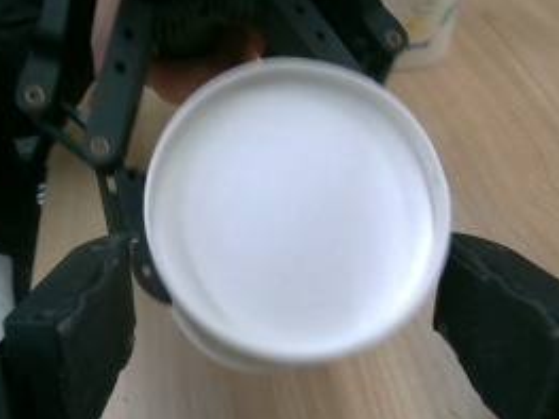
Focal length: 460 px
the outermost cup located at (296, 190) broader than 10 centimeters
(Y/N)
N

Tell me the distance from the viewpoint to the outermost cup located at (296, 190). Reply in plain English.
It's about 8.7 centimeters away.

